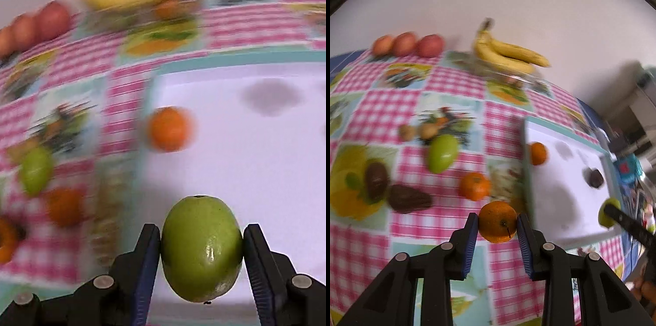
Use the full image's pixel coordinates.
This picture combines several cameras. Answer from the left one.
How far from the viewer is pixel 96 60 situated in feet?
1.145

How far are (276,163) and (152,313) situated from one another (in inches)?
6.02

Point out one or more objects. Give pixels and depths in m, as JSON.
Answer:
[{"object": "green fruit", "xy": [200, 249], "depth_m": 0.085}]

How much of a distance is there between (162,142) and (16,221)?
0.170m

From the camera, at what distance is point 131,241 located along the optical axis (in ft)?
0.623

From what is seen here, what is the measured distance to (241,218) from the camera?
19.3 cm

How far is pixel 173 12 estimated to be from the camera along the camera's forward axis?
1.128 feet

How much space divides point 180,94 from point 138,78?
0.214ft

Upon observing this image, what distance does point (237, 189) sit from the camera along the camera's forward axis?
20.5 centimetres

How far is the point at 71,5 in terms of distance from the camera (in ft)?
1.579

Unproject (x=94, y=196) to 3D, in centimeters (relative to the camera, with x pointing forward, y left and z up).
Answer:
(24.6, 6.4, -3.1)

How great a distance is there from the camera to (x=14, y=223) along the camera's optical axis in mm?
240

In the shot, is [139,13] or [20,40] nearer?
[139,13]

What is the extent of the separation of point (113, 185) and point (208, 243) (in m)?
0.171

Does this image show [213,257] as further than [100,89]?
No

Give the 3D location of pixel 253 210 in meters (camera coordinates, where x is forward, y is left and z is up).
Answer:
(0.193, -0.068, -0.036)

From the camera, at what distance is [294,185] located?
19.1 centimetres

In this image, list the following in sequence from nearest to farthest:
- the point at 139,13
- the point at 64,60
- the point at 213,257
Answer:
1. the point at 213,257
2. the point at 139,13
3. the point at 64,60
